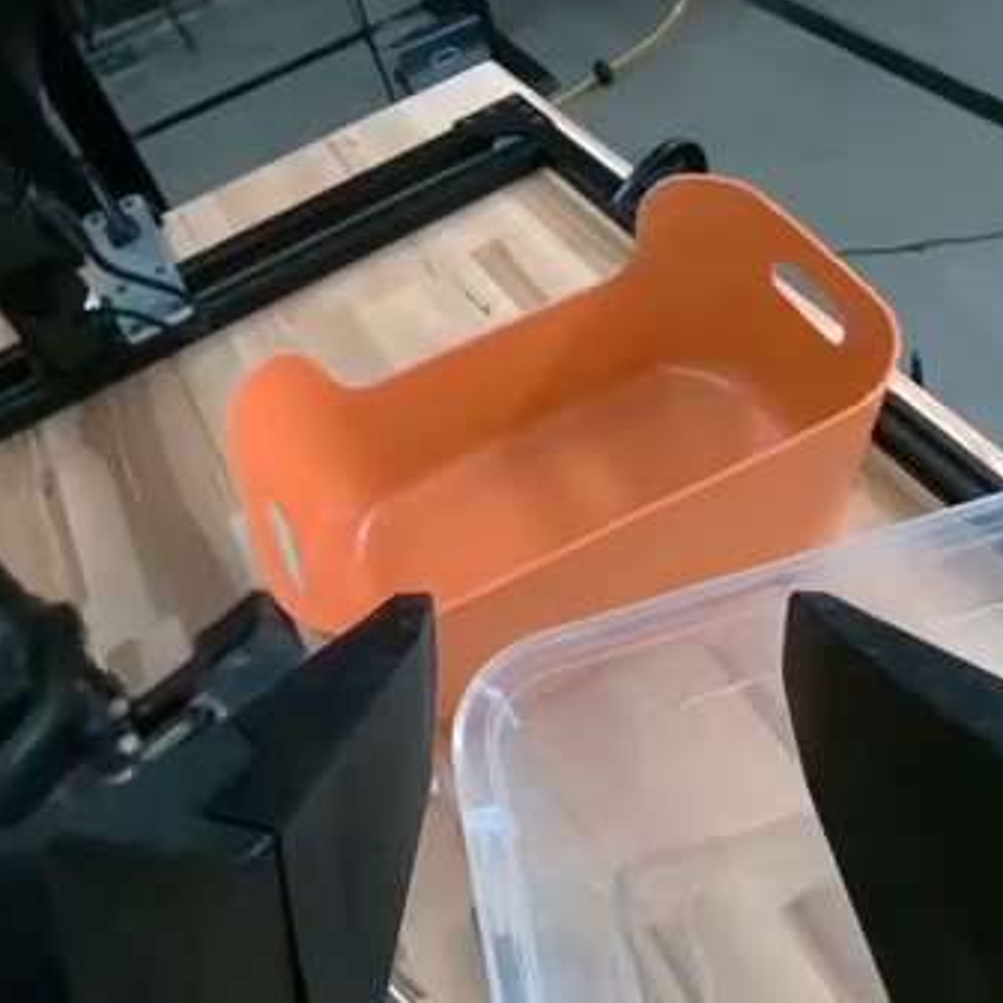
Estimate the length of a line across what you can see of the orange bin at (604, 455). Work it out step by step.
Physical span ≈ 29.5 cm
Opposite edges: (263, 581), (880, 299)
Span in the image = √((880 − 263)² + (581 − 299)²) = 678 px
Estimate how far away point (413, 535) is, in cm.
52.9
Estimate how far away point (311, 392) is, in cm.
46.7
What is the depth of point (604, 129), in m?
2.37
